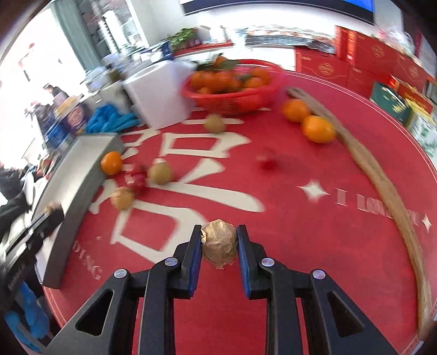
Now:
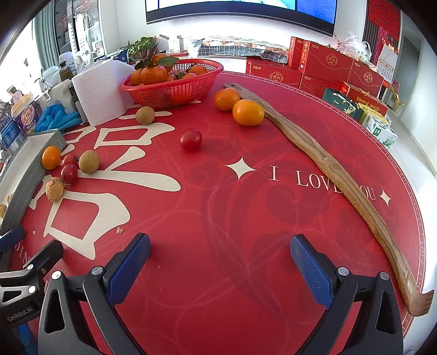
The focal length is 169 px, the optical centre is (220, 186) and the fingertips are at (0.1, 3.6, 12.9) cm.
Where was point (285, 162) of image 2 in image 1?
[351, 186]
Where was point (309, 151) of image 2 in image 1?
[369, 173]
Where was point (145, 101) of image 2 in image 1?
[211, 108]
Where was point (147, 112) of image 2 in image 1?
[216, 121]
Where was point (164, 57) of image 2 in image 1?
[224, 60]
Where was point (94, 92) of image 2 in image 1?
[152, 96]
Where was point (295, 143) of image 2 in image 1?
[358, 163]
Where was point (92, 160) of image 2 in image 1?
[165, 173]
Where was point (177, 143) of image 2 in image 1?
[252, 159]
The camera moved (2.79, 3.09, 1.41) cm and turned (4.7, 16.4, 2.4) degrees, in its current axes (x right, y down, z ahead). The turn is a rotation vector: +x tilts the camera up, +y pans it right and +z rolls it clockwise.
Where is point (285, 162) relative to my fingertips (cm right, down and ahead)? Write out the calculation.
In image 1: (351, 186)
Lens distortion: large, but it has little effect on this depth
Without the rotation = (351, 186) rotated by (-4.7, -16.4, -2.4) degrees = (287, 195)
Disparity in y = 195 - 162 = 33 px
Pixels from centre = 195 - 186 = 9 px
Depth = (focal length * move down - pixels from centre * move ahead) / disparity = (169 * 3.09 - 9 * 1.41) / 33 = (522.21 - 12.69) / 33 = 509.52 / 33 = 15.4 cm
Right of the camera ~ 6.3 cm
Down from the camera ~ -2.3 cm
From the fingertips = (right, down, depth) - fingertips = (6.3, -2.3, 15.4) - (0.1, 3.6, 12.9) = (6.2, -5.9, 2.5) cm
Between the fingers? no
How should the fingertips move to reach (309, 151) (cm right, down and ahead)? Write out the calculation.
In image 1: (369, 173)
Lens distortion: large, but it has little effect on this depth
Without the rotation = (369, 173) rotated by (-4.7, -16.4, -2.4) degrees = (298, 184)
Disparity in y = 184 - 151 = 33 px
Pixels from centre = 184 - 186 = -2 px
Depth = (focal length * move down - pixels from centre * move ahead) / disparity = (169 * 3.09 - (-2) * 1.41) / 33 = (522.21 - (-2.82)) / 33 = 525.03 / 33 = 15.9 cm
Right of the camera ~ 9.4 cm
Down from the camera ~ -3.7 cm
From the fingertips = (right, down, depth) - fingertips = (9.4, -3.7, 15.9) - (0.1, 3.6, 12.9) = (9.3, -7.3, 3.0) cm
Between the fingers? no
